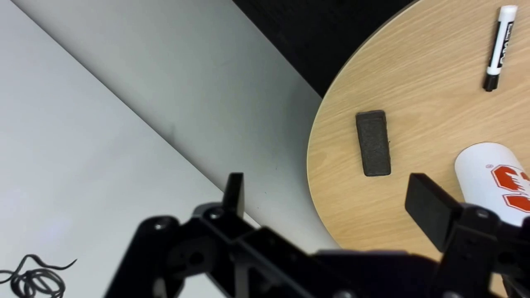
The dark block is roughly 5.1 cm across.
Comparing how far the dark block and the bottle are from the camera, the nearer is the bottle.
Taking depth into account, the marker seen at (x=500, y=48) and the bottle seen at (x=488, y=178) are 18.8 cm apart.
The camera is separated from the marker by 42.8 cm.
